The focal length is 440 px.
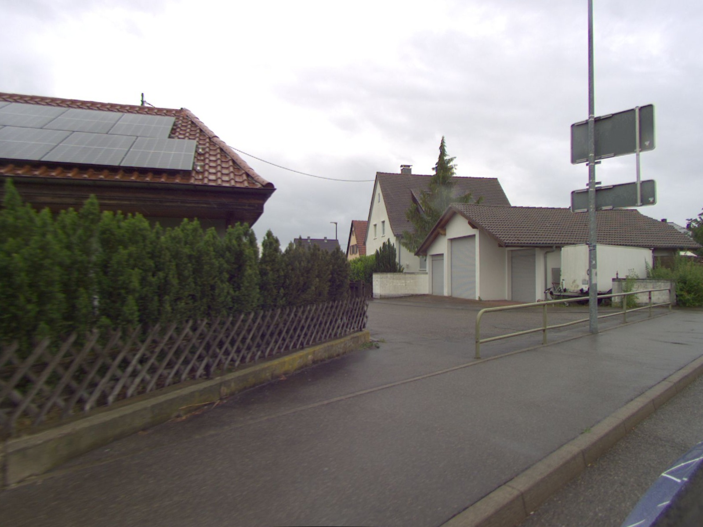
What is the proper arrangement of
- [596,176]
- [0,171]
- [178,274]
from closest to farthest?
[178,274], [0,171], [596,176]

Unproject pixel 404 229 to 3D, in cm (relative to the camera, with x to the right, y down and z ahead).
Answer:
(383, -239, 3208)

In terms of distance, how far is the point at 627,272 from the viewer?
18202 mm

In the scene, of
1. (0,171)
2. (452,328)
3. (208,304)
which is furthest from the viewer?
(452,328)

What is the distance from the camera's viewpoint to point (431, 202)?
3176 centimetres

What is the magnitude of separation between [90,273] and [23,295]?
28.4 inches

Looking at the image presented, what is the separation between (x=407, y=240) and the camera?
31.8m

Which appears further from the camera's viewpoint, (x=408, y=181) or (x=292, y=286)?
(x=408, y=181)

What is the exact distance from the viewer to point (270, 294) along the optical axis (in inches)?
230

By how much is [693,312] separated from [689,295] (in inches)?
137

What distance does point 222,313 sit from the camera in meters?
4.80

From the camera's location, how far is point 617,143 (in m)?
9.62

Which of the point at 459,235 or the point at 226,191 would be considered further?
the point at 459,235

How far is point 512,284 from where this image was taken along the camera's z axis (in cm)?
2281

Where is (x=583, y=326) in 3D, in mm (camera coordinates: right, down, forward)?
(5680, 1501, 11085)

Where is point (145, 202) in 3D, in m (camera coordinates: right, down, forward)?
(-3.06, -0.88, 6.28)

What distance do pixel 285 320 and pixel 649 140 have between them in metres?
8.35

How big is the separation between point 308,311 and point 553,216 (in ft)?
68.7

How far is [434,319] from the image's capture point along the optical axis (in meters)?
13.2

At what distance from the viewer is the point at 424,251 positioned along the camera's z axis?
28899 mm

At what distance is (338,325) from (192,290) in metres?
3.03

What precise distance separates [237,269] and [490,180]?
3868 cm

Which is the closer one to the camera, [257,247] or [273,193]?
[257,247]
